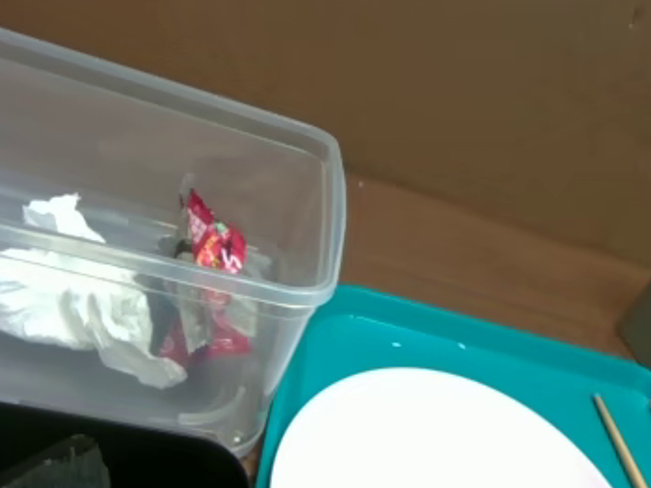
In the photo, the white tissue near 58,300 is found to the left of the gripper.
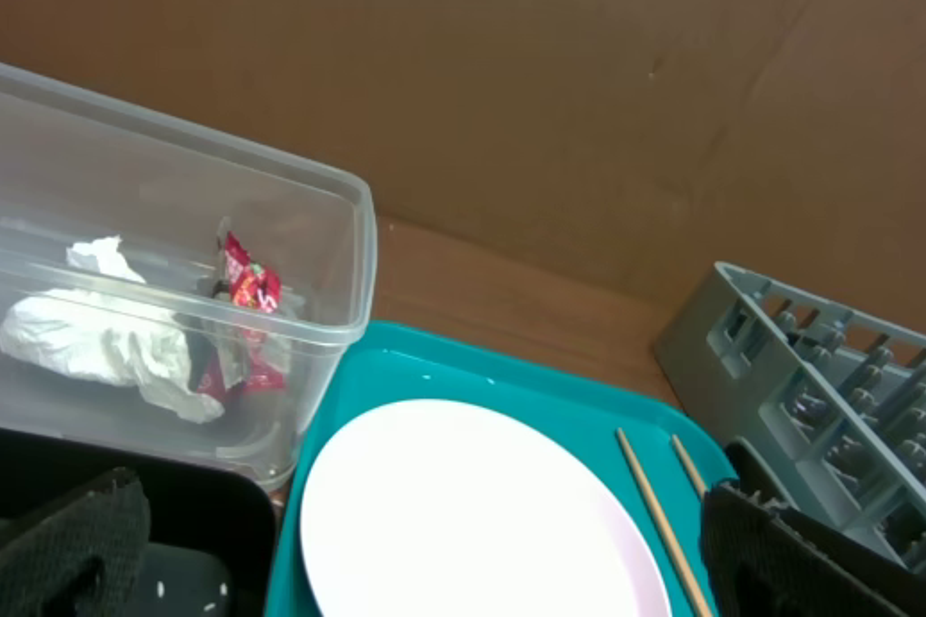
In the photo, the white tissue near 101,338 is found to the left of the gripper.
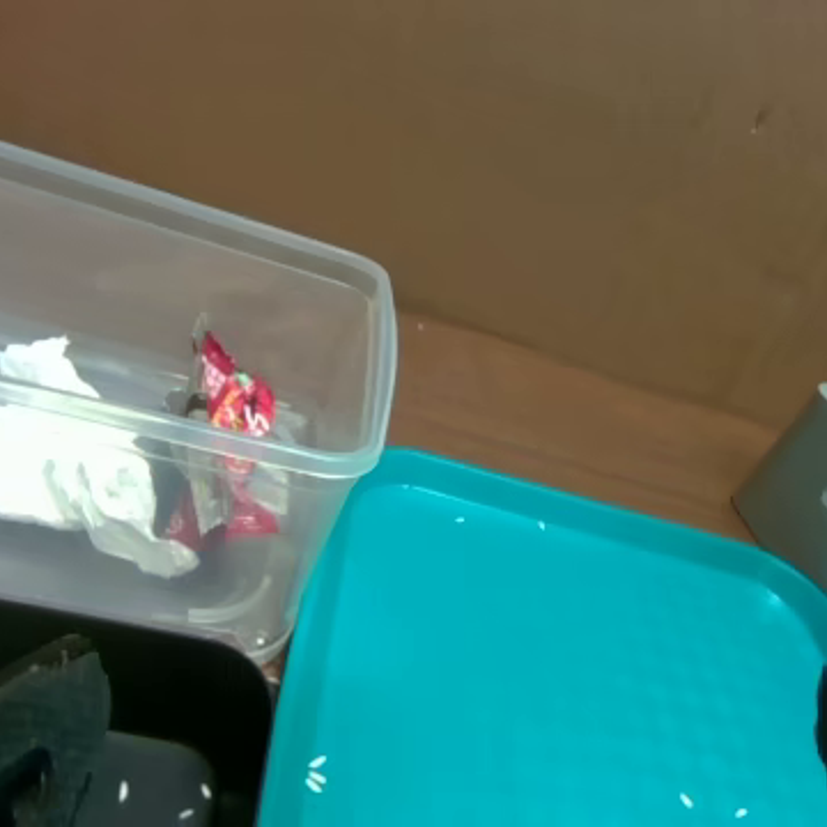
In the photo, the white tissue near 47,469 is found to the left of the gripper.
